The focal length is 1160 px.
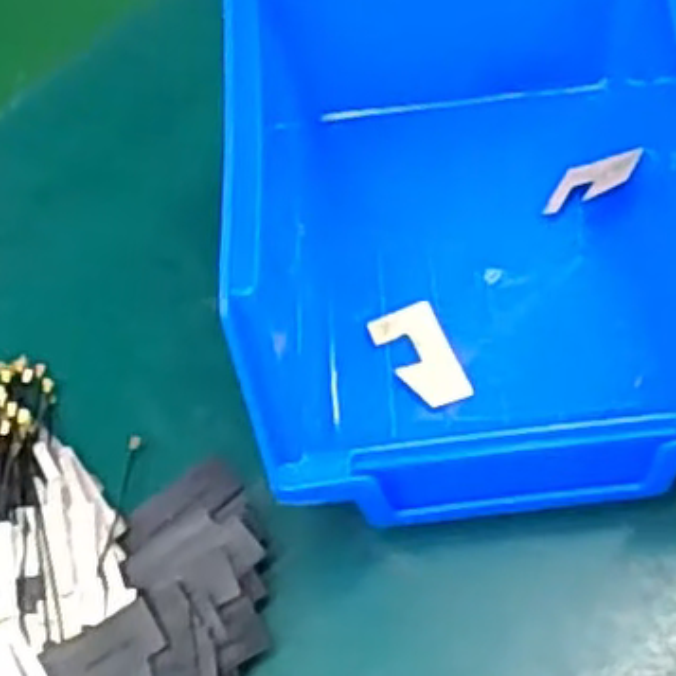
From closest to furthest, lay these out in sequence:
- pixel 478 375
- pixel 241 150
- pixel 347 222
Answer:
pixel 241 150 < pixel 478 375 < pixel 347 222

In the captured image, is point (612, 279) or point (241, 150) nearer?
point (241, 150)

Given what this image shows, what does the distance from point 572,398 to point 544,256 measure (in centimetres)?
4.4

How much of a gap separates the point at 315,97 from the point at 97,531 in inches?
5.22

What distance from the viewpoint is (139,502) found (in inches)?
11.22

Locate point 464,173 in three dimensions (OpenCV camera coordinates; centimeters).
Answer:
(3.5, -4.6, 32.4)

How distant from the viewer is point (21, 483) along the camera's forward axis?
0.931 feet

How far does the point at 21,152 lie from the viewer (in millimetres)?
350

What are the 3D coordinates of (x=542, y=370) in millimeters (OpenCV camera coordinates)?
(50, 8, 284)

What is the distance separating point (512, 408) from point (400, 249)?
57mm

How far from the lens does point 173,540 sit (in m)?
0.275

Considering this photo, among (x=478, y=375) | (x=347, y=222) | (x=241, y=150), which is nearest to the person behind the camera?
(x=241, y=150)

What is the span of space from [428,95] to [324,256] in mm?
58

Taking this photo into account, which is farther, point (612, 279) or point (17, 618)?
point (612, 279)

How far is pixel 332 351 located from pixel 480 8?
101 millimetres

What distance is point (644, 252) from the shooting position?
29.4 centimetres

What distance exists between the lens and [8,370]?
0.307 metres

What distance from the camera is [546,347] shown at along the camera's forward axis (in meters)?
0.287

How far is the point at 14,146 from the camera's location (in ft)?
1.153

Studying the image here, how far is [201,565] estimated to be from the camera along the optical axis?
0.270m

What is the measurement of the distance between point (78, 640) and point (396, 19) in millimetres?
176

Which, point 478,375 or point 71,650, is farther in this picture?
point 478,375

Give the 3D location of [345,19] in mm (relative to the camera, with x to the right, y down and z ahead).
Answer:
(2, -83, 311)
